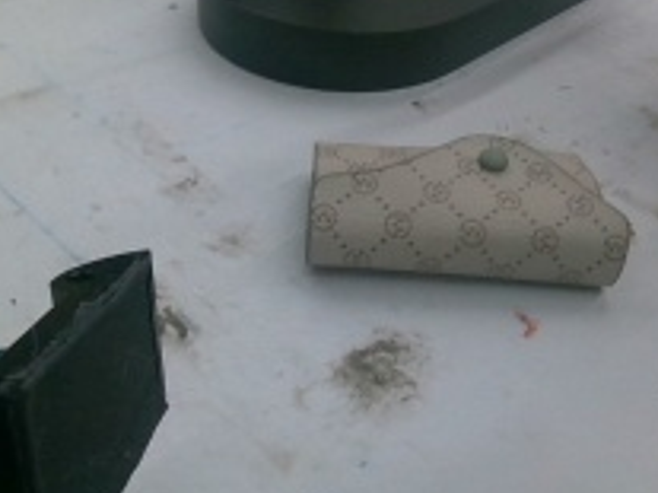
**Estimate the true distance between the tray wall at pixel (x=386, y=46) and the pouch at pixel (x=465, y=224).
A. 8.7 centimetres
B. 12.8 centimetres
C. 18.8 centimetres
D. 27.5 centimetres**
B. 12.8 centimetres

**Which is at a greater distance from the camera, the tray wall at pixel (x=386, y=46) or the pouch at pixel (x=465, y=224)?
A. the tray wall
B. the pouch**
A. the tray wall

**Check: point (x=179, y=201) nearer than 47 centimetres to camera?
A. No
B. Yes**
B. Yes

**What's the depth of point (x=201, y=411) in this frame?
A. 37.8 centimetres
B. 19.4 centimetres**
B. 19.4 centimetres

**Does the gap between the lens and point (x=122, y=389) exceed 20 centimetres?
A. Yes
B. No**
B. No

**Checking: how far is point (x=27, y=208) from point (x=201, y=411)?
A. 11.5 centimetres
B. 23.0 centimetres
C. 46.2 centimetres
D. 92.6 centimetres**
A. 11.5 centimetres

